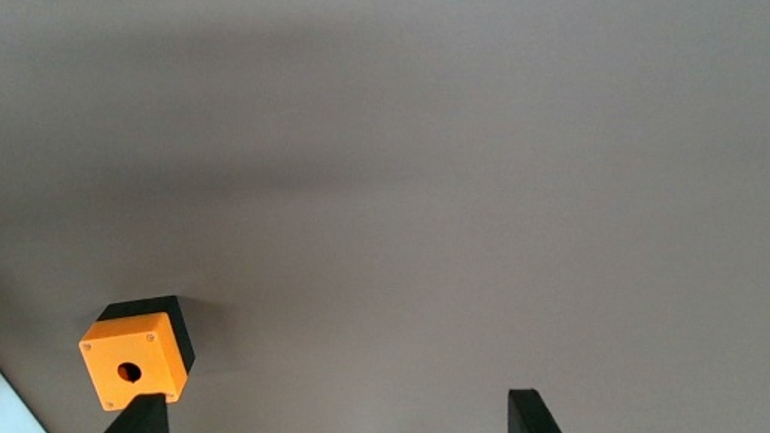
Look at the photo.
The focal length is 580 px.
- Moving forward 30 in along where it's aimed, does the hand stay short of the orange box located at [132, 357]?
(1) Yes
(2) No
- 2
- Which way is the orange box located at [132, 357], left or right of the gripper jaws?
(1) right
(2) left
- 2
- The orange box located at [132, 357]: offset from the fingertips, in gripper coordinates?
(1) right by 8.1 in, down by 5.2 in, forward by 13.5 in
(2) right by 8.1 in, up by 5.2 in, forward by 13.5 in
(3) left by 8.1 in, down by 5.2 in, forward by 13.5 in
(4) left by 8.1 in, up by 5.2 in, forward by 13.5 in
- 3
